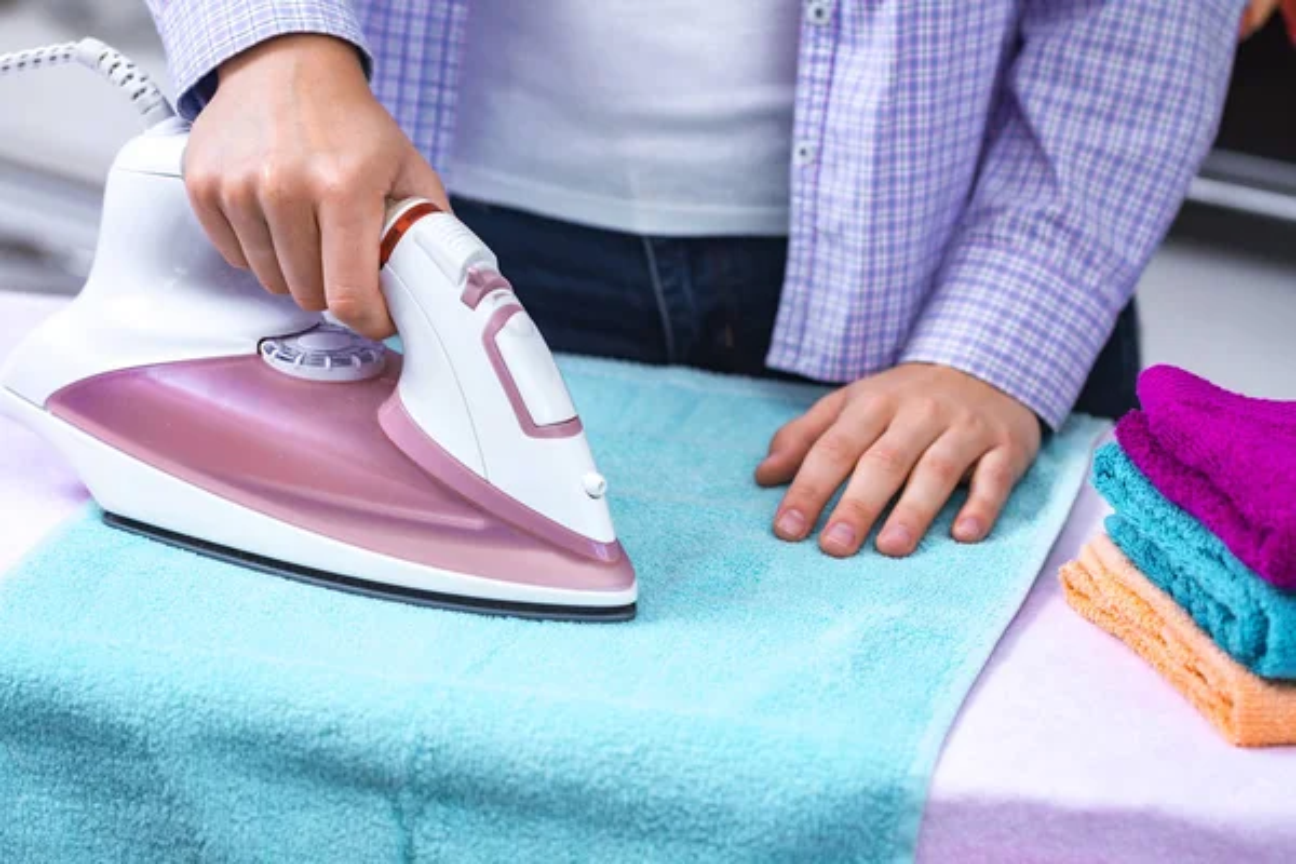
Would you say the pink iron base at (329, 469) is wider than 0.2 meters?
nope
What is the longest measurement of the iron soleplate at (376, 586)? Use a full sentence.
Tip to tip, the iron soleplate at (376, 586) measures about 0.199 meters.
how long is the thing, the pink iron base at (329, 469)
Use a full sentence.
The maximum extent of the pink iron base at (329, 469) is roughly 0.230 meters.
